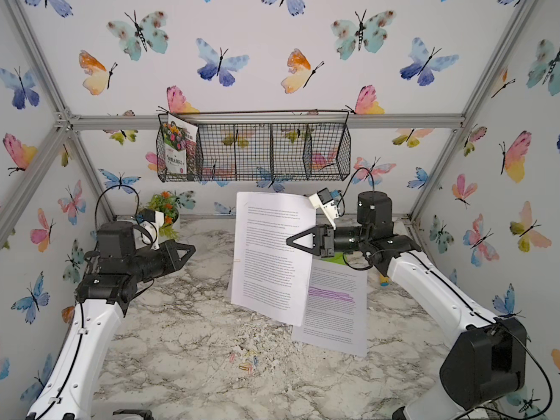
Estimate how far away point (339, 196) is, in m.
0.70
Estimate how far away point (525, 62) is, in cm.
76.1
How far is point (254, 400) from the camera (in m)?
0.82
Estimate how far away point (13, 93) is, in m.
0.78
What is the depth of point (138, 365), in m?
0.88
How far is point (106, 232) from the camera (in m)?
0.56
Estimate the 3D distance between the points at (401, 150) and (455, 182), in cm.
20.1
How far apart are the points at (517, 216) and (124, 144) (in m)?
1.11
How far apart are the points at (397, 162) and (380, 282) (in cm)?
40.8
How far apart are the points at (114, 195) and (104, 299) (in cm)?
76.6
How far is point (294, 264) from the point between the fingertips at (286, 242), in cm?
5.5
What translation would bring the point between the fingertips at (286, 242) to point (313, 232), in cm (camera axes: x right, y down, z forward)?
5.6, -2.1, -3.1
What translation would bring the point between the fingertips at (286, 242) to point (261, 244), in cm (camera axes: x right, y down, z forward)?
-5.6, 0.5, 5.2
